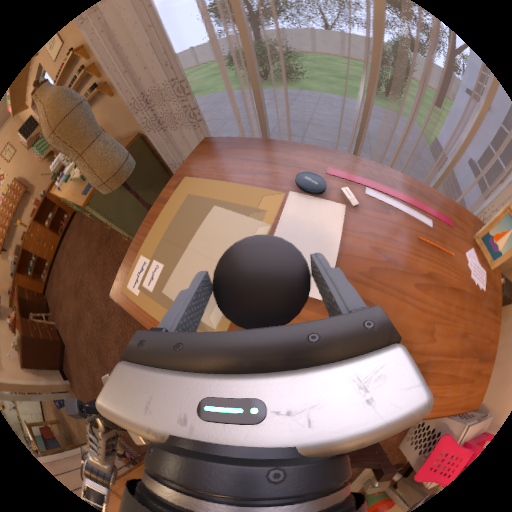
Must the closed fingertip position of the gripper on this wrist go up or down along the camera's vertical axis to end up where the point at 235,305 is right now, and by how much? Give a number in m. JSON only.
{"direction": "down", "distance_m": 0.026}

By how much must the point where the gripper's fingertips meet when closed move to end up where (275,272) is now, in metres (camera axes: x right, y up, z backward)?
(0.013, 0.001, 0.006)

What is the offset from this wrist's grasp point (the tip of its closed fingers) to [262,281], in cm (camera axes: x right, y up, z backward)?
(0.2, -0.7, 0.7)

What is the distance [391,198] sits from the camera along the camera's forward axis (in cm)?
38.9

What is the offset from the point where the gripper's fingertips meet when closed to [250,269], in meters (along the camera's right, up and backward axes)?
(-0.007, 0.003, 0.001)

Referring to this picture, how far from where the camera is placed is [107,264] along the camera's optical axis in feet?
4.897

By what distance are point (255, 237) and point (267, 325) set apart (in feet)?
0.250

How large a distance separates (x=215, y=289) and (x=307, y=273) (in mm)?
78

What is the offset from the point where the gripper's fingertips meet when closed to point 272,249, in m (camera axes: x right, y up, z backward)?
(0.011, 0.020, -0.001)

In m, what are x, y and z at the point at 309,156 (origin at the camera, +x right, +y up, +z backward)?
(0.167, 0.311, -0.489)

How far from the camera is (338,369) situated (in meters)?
0.040

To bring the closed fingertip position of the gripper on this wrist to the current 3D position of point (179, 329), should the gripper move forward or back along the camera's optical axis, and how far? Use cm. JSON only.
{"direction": "back", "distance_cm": 6.0}

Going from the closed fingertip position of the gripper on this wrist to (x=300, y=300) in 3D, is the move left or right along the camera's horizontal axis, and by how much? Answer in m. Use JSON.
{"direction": "right", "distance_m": 0.032}

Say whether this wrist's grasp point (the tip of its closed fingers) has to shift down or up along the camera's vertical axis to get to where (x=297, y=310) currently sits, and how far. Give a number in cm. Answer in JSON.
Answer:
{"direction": "down", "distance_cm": 2.8}

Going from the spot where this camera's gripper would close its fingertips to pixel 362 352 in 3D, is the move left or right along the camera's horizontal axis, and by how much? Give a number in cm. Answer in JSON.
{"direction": "right", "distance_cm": 3.0}

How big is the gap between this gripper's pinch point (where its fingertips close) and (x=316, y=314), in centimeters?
24.2

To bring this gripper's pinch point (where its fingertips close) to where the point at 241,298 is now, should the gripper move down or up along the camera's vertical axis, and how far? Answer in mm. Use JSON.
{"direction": "down", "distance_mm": 20}

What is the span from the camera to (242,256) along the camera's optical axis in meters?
0.156

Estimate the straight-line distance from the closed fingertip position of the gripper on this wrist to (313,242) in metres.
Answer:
0.267

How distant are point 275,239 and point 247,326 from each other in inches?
3.03
